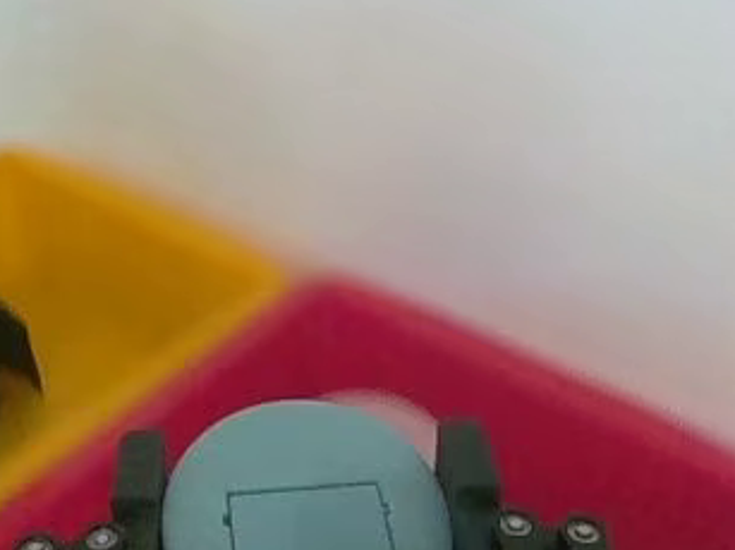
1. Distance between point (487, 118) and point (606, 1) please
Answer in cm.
5.4 cm.
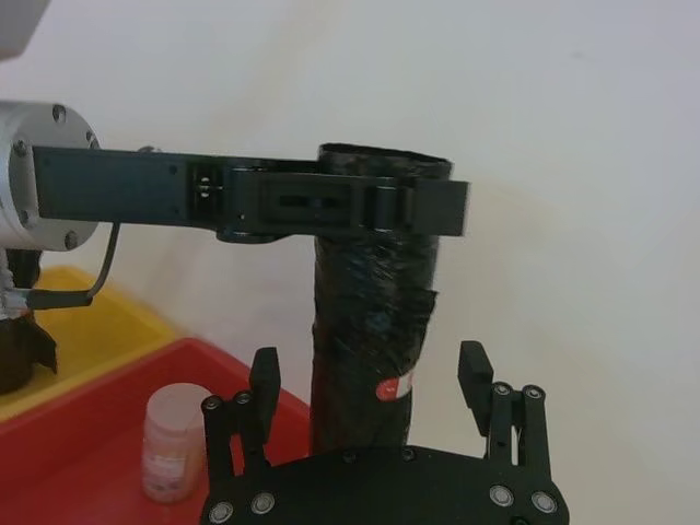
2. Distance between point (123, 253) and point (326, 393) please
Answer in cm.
37.5 cm.
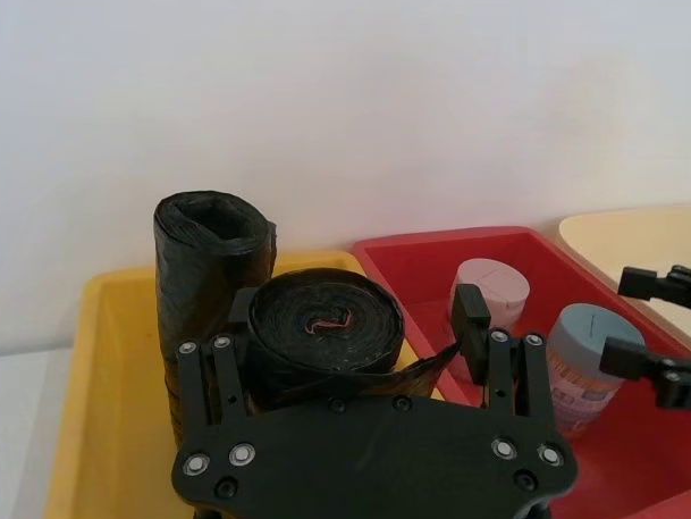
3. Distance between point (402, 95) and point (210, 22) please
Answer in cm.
13.2 cm.
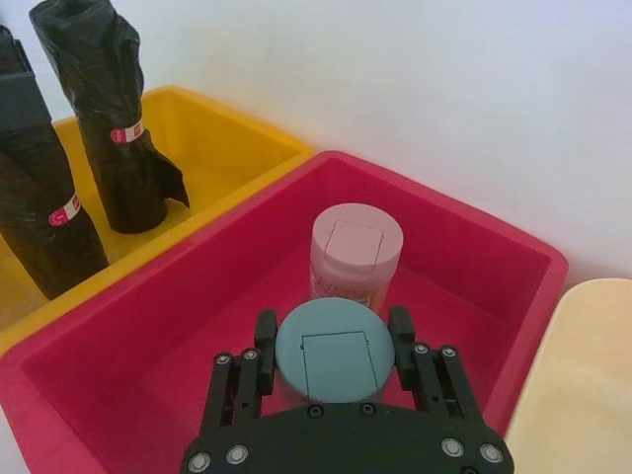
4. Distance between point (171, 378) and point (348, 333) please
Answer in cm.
12.8 cm.
